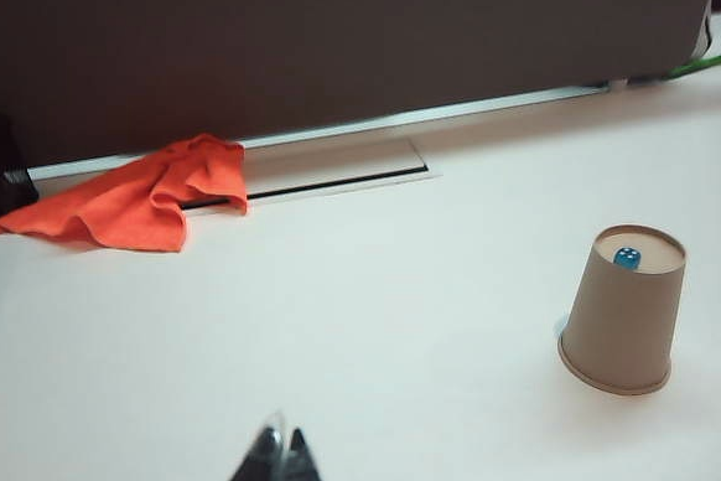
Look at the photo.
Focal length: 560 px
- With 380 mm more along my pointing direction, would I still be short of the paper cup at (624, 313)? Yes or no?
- no
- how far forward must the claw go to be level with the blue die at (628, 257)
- 223 mm
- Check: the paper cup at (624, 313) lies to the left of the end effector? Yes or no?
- no
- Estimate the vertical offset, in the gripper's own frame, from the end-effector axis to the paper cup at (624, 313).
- down 137 mm
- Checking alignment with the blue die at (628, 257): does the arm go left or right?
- right
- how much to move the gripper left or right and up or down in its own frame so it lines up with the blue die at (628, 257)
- right 182 mm, down 101 mm
